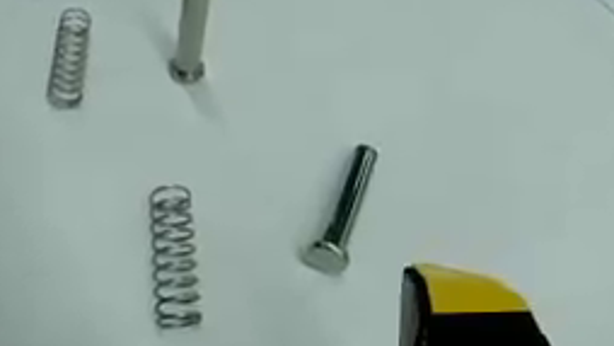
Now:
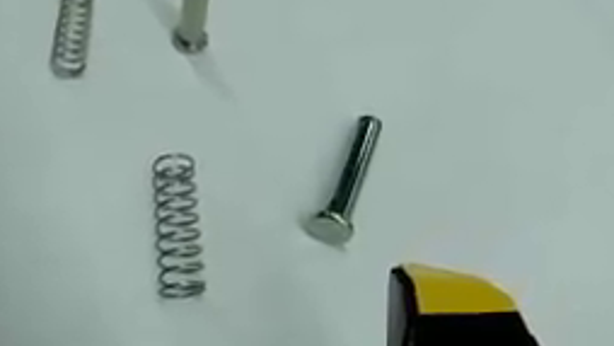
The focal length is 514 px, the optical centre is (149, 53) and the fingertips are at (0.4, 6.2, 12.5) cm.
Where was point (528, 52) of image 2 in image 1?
[525, 73]
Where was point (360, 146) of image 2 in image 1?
[355, 176]
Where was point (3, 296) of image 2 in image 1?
out of view
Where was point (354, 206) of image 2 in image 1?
[349, 236]
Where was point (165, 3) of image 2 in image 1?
[162, 33]
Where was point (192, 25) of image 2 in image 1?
[188, 55]
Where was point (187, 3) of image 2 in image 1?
[183, 34]
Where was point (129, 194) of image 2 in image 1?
[126, 224]
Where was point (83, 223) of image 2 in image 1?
[80, 252]
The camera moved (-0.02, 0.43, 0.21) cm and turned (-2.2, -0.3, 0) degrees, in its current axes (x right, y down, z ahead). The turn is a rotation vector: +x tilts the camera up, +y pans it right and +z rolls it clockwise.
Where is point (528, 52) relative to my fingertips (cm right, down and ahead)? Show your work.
Same point in image 1: (525, 73)
Lens distortion: too large to triangulate
Depth by eye ≈ 25.3 cm
Right of the camera ≈ 23.2 cm
Down from the camera ≈ -0.1 cm
From the fingertips = (right, down, depth) - fingertips = (23.2, -0.1, 25.3) - (0.4, 6.2, 12.5) = (22.8, -6.3, 12.8) cm
Is that point where the fingertips would close? no
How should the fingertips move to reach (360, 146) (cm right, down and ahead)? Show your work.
Same point in image 1: (355, 176)
Lens distortion: significant, but it mostly cancels in the depth
With the camera's turn undone = (355, 176) rotated by (2.2, 0.3, 0) degrees = (356, 156)
Disparity in y = 156 - 146 = 10 px
Pixels from centre = 156 - 53 = 103 px
Depth = (focal length · move down - pixels from centre · move ahead) / disparity = (514 · 0.43 - 103 · 0.21) / 10 = (221.02 - 21.63) / 10 = 199.39 / 10 = 19.9 cm
Right of the camera ≈ 8.8 cm
Down from the camera ≈ 3.9 cm
From the fingertips = (right, down, depth) - fingertips = (8.8, 3.9, 19.9) - (0.4, 6.2, 12.5) = (8.4, -2.3, 7.4) cm
Is that point where the fingertips would close? no
